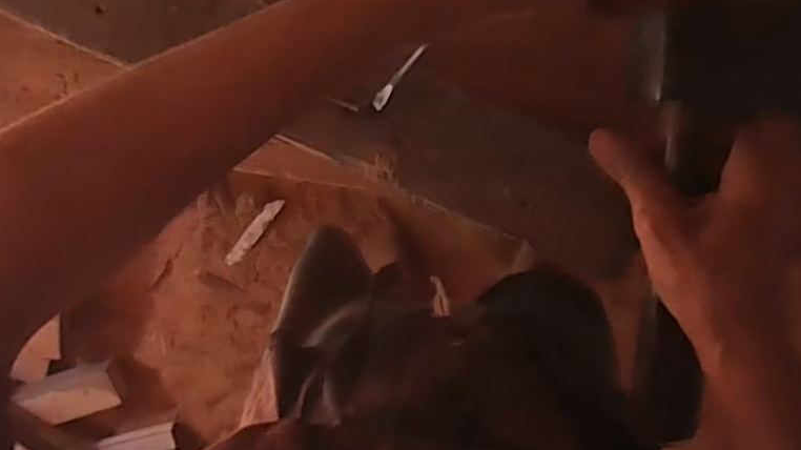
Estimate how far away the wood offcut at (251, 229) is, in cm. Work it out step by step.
Endpoints: (281, 199), (228, 266)
True size: about 17.1 cm
Apparent size = sqrt((281 - 228)^2 + (266 - 199)^2) = 85 px
Focal length: about 650 px
Depth = focal length * true size / apparent size = 650 * 17.1 / 85 = 130.8 cm
